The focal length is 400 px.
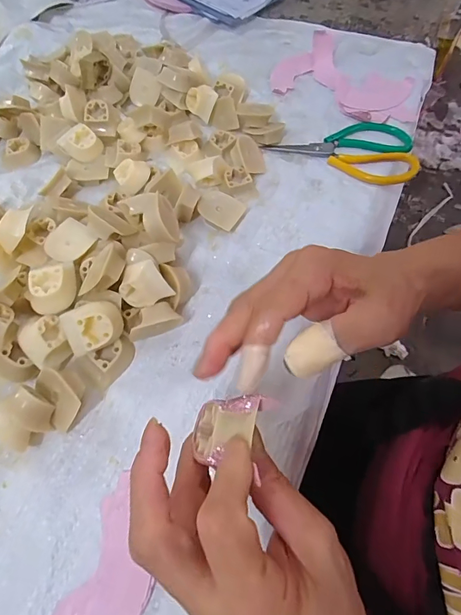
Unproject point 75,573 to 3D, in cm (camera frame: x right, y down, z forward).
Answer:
(-11.2, 18.3, 31.9)

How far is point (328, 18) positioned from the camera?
624 millimetres

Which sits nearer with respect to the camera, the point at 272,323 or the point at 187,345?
the point at 272,323

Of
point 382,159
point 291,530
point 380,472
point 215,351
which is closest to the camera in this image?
point 291,530

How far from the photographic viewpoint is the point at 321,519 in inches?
8.53

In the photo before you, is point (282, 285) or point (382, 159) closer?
point (282, 285)

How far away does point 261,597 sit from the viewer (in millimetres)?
181

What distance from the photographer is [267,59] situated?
0.57m

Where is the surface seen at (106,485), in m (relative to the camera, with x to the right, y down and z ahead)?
(-0.100, 0.134, 0.342)

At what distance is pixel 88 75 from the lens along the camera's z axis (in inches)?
17.87

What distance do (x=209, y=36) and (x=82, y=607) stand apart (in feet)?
2.35

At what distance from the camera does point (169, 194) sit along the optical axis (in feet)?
1.46

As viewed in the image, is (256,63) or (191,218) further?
(256,63)

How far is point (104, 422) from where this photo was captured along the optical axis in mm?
362

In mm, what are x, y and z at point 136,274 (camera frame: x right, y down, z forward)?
(-84, -34, 348)

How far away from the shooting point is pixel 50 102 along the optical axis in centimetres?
46.9

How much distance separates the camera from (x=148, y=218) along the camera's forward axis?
359 mm

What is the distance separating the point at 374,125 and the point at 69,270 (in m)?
0.42

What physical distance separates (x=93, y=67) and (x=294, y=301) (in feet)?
1.39

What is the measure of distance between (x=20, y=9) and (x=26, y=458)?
0.72 metres

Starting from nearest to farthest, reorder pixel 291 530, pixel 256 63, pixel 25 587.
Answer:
1. pixel 291 530
2. pixel 25 587
3. pixel 256 63

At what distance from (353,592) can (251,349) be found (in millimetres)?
117

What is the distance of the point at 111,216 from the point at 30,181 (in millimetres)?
143
